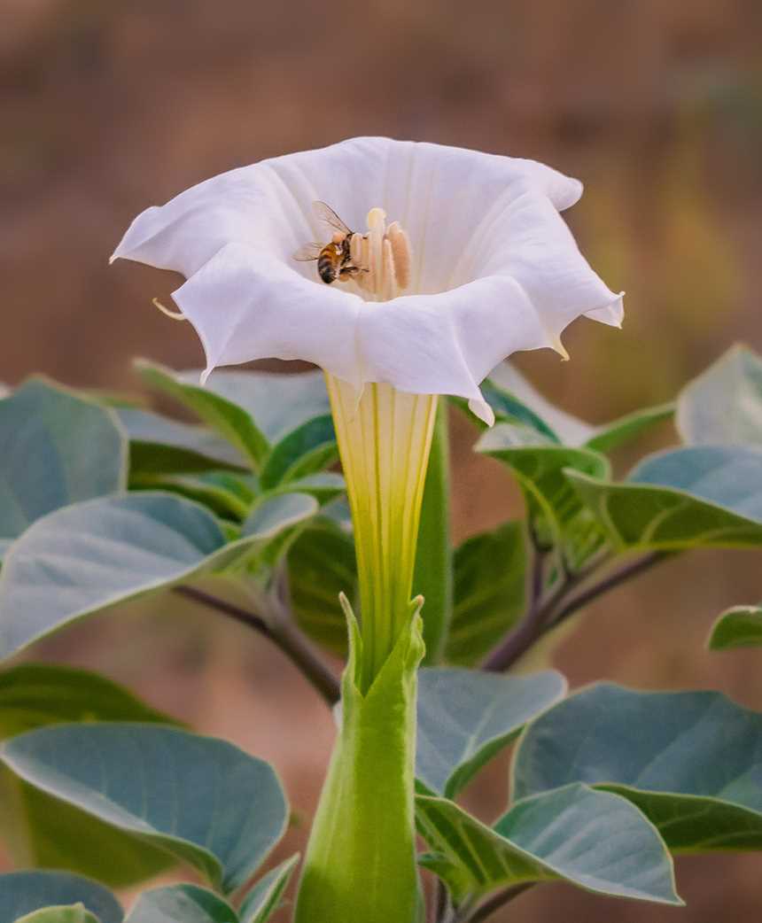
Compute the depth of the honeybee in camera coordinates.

roughly 45.2 centimetres

